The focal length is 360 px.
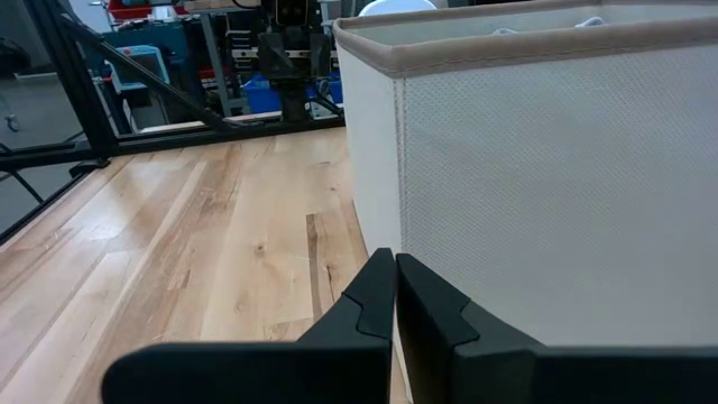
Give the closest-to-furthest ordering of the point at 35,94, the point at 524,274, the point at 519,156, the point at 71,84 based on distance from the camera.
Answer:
the point at 519,156 → the point at 524,274 → the point at 71,84 → the point at 35,94

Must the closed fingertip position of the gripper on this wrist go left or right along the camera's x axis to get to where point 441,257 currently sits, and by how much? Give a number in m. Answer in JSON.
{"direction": "right", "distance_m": 0.025}

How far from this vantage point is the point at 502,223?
0.16 meters

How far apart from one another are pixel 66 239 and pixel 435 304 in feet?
1.71

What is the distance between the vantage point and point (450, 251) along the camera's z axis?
0.16 meters

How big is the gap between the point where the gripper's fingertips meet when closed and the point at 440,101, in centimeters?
6.1

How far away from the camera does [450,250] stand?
15.7cm

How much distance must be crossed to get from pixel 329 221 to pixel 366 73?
0.883 feet

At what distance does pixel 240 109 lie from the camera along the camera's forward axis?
255.7cm

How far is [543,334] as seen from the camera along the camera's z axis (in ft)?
0.61

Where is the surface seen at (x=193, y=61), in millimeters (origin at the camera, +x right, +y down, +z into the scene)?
(-1103, -942, 2388)

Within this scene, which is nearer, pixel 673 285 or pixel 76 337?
pixel 673 285

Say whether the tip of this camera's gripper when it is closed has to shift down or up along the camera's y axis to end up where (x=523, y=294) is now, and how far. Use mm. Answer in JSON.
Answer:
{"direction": "down", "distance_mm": 25}

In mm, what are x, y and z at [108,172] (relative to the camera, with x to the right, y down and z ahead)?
(-432, -54, 618)

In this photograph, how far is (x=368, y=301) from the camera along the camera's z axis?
7.2 centimetres

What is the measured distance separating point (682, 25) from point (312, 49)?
1.499 feet

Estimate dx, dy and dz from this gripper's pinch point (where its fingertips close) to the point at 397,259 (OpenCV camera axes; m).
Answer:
(0.000, -0.003, -0.009)

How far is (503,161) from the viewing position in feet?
0.47

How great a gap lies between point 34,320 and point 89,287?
0.05 m

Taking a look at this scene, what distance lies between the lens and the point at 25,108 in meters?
3.56

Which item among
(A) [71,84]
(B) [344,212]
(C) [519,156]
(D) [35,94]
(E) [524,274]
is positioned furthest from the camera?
(D) [35,94]

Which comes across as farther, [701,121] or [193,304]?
[193,304]

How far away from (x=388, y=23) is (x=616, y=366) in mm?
406

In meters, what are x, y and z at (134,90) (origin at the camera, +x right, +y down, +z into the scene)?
(-1.509, -0.756, 2.404)

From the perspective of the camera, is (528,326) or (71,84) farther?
(71,84)

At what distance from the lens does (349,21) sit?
380 millimetres

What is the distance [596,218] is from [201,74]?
286.0 centimetres
